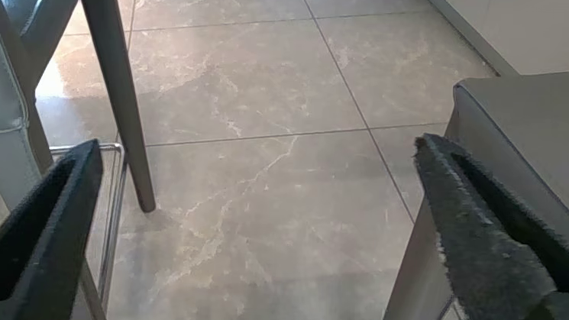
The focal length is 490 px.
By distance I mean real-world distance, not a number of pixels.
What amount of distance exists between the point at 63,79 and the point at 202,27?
47.3 cm

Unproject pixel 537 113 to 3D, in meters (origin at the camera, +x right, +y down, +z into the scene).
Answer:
(0.143, -0.026, 0.300)

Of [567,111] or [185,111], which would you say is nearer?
[567,111]

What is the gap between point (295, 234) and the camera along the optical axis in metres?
0.940

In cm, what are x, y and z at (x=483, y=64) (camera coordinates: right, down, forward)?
(53.8, -26.1, 142.7)

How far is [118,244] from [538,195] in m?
0.786

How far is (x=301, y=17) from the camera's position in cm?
162.8

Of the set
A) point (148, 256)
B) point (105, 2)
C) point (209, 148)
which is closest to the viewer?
point (105, 2)

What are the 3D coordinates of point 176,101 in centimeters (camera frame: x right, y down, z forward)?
(-28.3, -15.2, 124.9)

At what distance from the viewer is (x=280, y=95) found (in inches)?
50.54

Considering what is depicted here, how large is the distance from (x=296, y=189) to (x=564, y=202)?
0.796 metres

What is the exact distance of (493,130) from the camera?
11.58 inches

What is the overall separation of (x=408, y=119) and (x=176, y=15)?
2.816 ft

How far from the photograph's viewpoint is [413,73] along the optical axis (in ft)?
4.542

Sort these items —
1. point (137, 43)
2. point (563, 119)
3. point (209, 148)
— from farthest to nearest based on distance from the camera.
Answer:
1. point (137, 43)
2. point (209, 148)
3. point (563, 119)

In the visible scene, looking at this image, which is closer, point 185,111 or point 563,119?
point 563,119

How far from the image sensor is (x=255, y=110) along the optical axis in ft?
4.045

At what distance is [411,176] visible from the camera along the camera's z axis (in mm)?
1087

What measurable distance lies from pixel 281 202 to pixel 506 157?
2.407ft

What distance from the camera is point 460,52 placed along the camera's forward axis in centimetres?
148.1

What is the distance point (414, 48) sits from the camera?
1.494m

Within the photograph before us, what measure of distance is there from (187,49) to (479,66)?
0.824 m

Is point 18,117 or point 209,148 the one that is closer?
point 18,117
